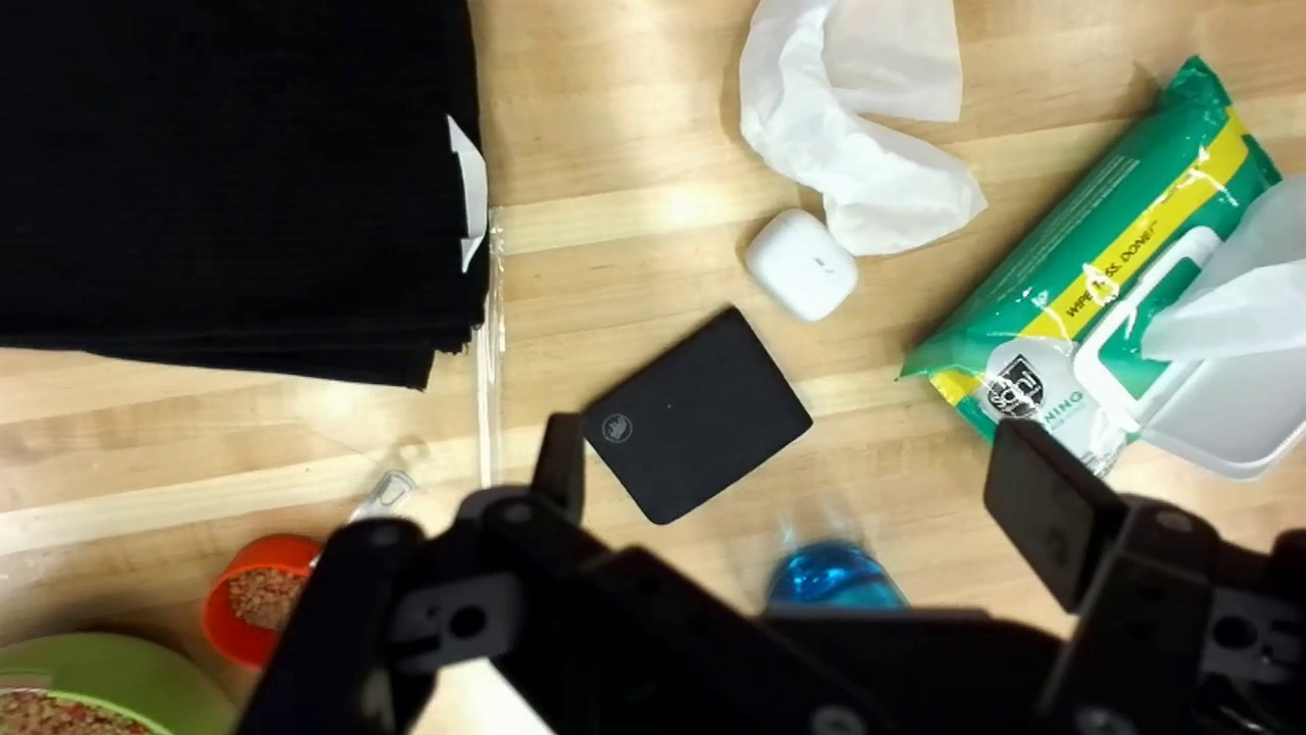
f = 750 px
gripper opening for the black slab - 118 mm.
the green pack distance from viewpoint - 413 mm.
the black slab depth - 452 mm.
